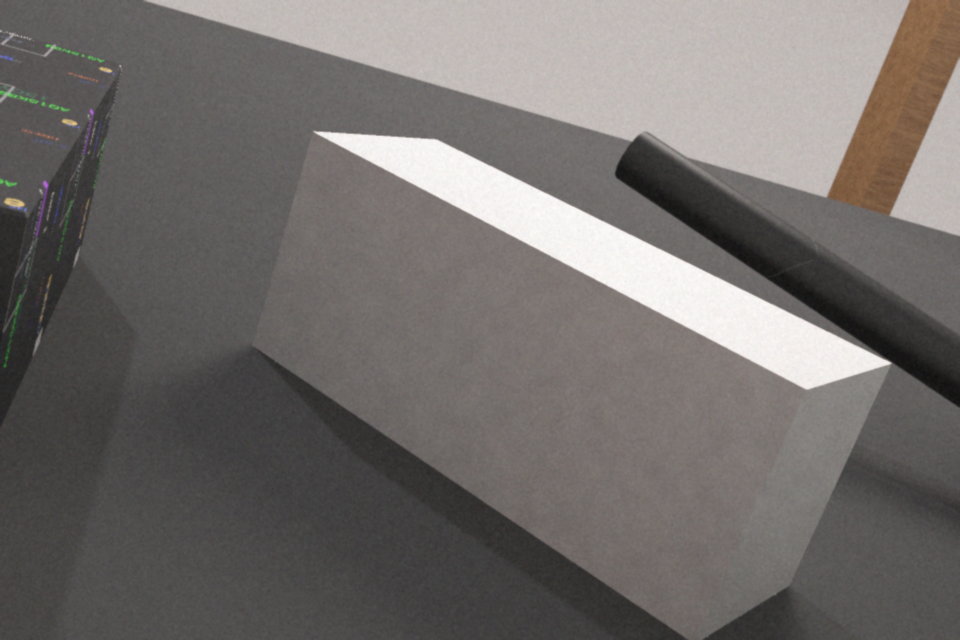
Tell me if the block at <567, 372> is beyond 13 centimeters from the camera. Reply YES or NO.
YES
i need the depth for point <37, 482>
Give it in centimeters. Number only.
27.1
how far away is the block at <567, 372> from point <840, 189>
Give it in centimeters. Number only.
152.8
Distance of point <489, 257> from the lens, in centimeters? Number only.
32.4
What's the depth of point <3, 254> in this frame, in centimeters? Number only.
23.8
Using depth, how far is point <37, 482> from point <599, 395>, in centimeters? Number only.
13.1
